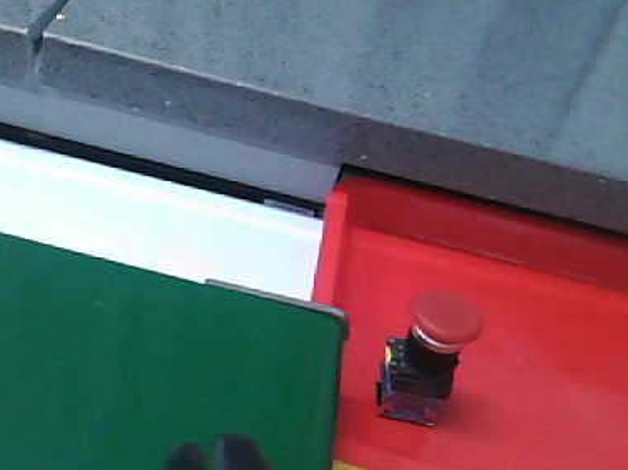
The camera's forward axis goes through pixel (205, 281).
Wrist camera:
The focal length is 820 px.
What translation vector, in centimeters, points from the camera to the red button? Axes: x right, y up, z backward. (12.8, -1.9, -43.2)
